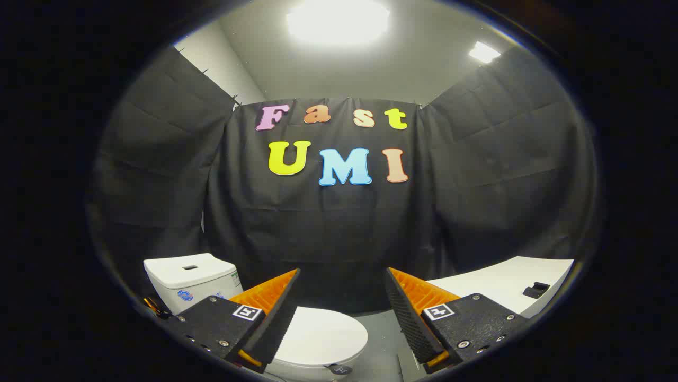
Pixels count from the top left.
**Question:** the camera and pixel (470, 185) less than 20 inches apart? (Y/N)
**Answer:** N.

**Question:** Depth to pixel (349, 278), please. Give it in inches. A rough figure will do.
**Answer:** 43 inches.

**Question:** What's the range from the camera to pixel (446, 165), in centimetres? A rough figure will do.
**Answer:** 104 centimetres.

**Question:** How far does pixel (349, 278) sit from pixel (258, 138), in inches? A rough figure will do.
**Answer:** 54 inches.

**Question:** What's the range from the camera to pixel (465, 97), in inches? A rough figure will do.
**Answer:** 32 inches.

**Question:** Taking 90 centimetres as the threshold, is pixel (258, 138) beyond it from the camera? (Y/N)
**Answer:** Y.

